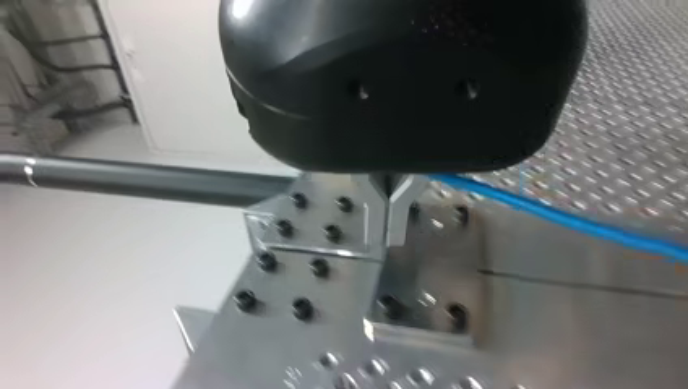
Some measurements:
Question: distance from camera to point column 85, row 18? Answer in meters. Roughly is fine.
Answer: Maybe 1.8 m.

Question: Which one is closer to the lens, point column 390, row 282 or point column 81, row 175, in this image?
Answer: Point column 390, row 282 is nearer.

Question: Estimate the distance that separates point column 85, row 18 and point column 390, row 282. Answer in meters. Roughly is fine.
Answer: Best guess: 2.0 m.

